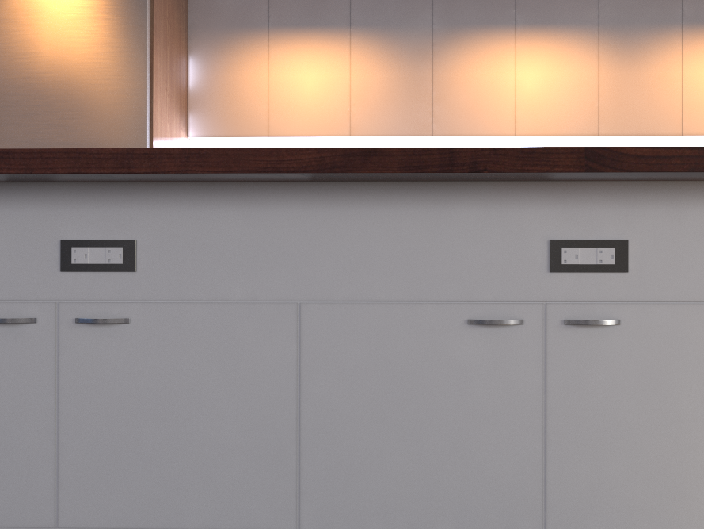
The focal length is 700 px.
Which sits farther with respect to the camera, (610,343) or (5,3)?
(5,3)

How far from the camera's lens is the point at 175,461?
1.50 m

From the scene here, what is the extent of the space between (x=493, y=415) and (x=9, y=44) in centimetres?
337

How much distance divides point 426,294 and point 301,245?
28cm

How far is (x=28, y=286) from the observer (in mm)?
1540

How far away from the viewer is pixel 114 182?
153 centimetres

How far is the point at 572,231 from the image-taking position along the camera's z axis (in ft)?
4.73

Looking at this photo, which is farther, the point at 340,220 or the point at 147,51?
the point at 147,51

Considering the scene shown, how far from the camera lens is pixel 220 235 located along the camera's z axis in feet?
4.94

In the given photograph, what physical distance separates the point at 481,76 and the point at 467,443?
308 cm

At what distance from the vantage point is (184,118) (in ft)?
13.8

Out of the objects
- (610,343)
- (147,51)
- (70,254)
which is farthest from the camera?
(147,51)

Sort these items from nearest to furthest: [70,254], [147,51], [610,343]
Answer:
[610,343] < [70,254] < [147,51]

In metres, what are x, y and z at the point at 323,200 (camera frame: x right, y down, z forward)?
(-0.06, -0.14, 1.49)

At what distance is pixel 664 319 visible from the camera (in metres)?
1.42

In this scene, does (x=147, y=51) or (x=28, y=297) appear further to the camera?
(x=147, y=51)

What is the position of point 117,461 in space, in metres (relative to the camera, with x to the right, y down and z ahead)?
(-0.50, 0.42, 1.52)

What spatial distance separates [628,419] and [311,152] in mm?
848

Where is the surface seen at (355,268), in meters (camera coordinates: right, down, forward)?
(0.01, 0.01, 1.48)

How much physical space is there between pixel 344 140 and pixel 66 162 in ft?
9.76

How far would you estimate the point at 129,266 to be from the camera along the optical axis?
1519mm

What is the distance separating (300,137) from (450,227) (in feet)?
9.42

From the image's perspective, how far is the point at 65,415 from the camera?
1.53 metres
